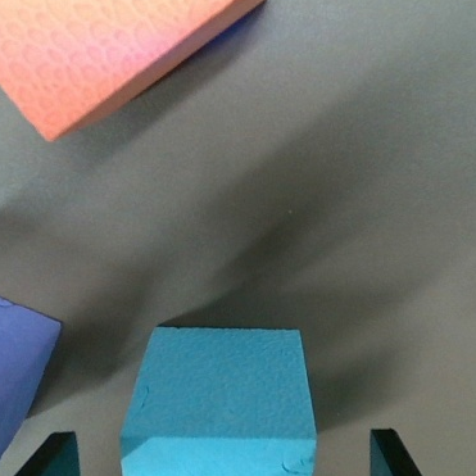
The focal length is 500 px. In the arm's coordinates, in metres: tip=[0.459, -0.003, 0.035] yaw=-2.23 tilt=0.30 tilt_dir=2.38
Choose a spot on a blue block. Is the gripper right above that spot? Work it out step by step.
Blue block: at (220, 425)
Where the gripper would land: (225, 438)
Gap right in the image ~ 0.000 m
Gap up in the image ~ 0.015 m
Image right, in the arm's axes = (cos(yaw), sin(yaw)) = (cos(-2.23), sin(-2.23)) = (-0.612, -0.790)
Image up, in the arm's axes = (-sin(yaw), cos(yaw)) = (0.790, -0.612)
Move = gap right * image right + gap up * image up = 0.000 * (-0.612, -0.790) + 0.015 * (0.790, -0.612) = (0.012, -0.009) m
Target = tip + move = (0.459, -0.003) + (0.012, -0.009) = (0.471, -0.012) m
Distance to move = sqrt(0.012**2 + (-0.009)**2) = 0.015 m
Lined up (within 0.02 m)? 0.015 < 0.02, so yes
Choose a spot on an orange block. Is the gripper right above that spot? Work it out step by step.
Orange block: at (73, 27)
Where the gripper would land: (225, 438)
Gap right in the image ~ -0.024 m
Gap up in the image ~ 0.123 m
Image right, in the arm's axes = (cos(yaw), sin(yaw)) = (cos(-2.23), sin(-2.23)) = (-0.612, -0.790)
Image up, in the arm's axes = (-sin(yaw), cos(yaw)) = (0.790, -0.612)
Move = gap right * image right + gap up * image up = -0.024 * (-0.612, -0.790) + 0.123 * (0.790, -0.612) = (0.112, -0.056) m
Target = tip + move = (0.459, -0.003) + (0.112, -0.056) = (0.571, -0.059) m
Distance to move = sqrt(0.112**2 + (-0.056)**2) = 0.125 m
Lined up (within 0.02 m)? 0.125 >= 0.02, so no
